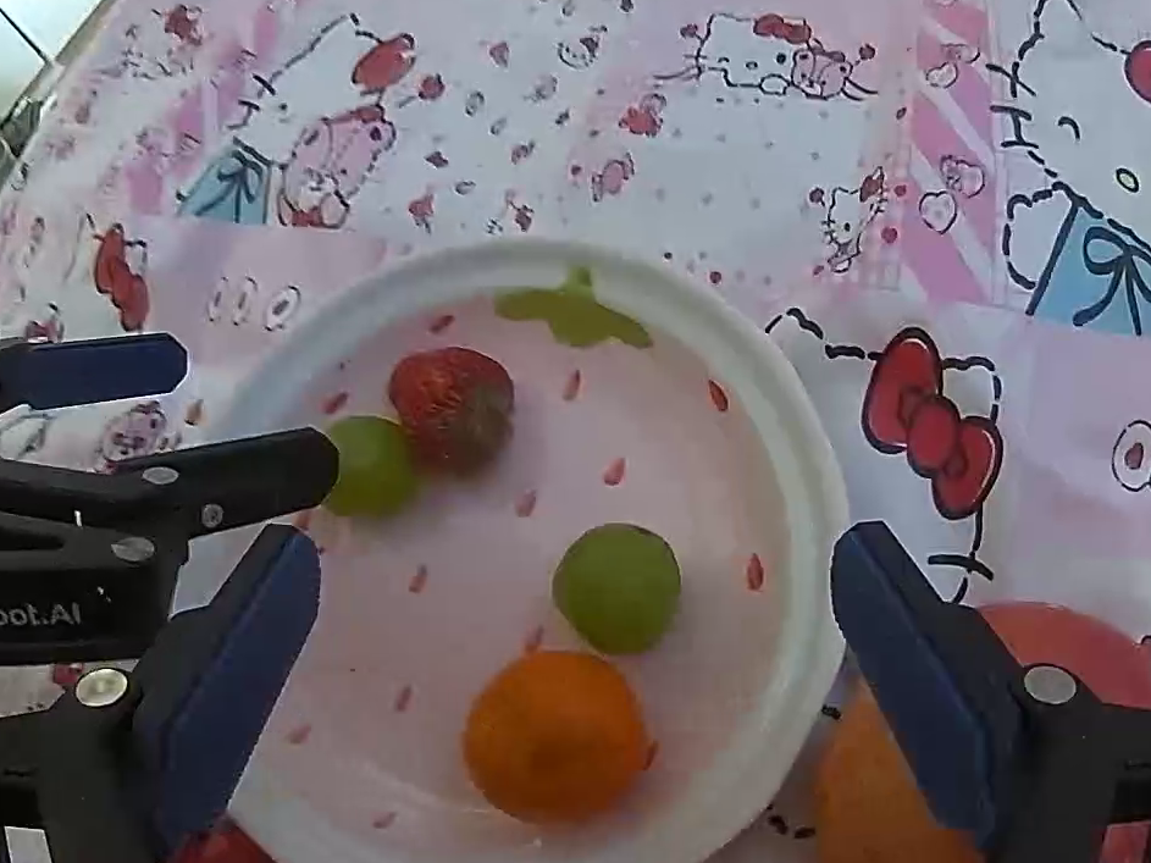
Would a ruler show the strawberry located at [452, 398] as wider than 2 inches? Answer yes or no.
No

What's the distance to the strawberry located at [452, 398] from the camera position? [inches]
8.1 inches

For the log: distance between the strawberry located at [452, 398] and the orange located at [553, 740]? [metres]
0.097 metres

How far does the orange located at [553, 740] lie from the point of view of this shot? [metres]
0.145 metres

